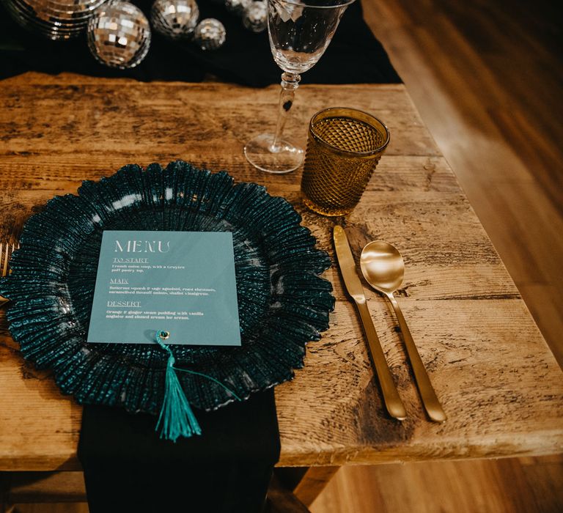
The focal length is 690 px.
From the viewpoint of this photo, the gold knife @ column 368, row 325 is 0.632 meters away.
In camera coordinates, the teal tassel @ column 177, row 399 has a depth of 0.545 meters.
Edge to edge, the spoon bowl @ column 382, row 266 spans 0.042 meters.
In reality, the menu card @ column 165, row 289 is 0.126 meters wide.
Relative to the camera, the amber textured tumbler @ column 341, row 158 sits at a depth of 0.672 meters.
A gripper closing on the amber textured tumbler @ column 341, row 158 needs an opening of about 0.071 meters.
